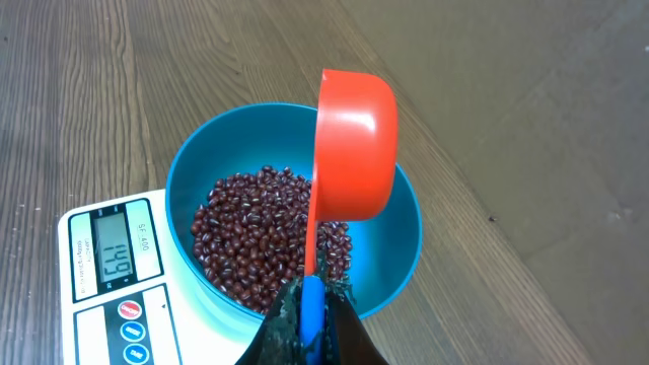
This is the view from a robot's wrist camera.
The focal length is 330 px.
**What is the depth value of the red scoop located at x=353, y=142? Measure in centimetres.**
10.6 cm

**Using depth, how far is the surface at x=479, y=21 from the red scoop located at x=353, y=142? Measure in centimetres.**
39.6 cm

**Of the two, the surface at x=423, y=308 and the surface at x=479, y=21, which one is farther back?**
The surface at x=479, y=21

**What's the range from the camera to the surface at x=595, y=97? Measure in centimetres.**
31.0 cm

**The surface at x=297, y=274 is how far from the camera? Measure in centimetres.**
23.1 cm

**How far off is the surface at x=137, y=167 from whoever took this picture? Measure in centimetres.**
30.4 cm

